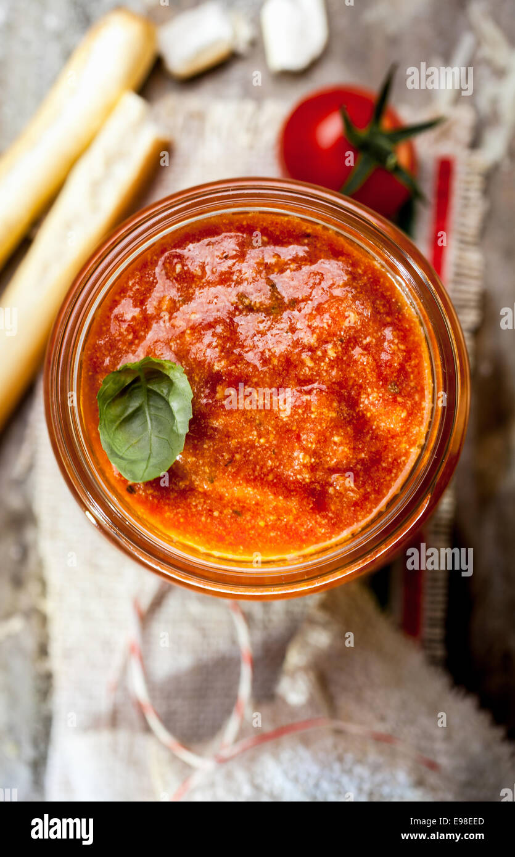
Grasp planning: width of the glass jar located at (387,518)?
To fit around the glass jar located at (387,518), the fingers should spread 9.1 centimetres.
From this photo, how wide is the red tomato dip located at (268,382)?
The red tomato dip located at (268,382) is roughly 7.2 centimetres across.
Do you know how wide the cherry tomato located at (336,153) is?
The span of the cherry tomato located at (336,153) from edge to edge is 3.8 centimetres.
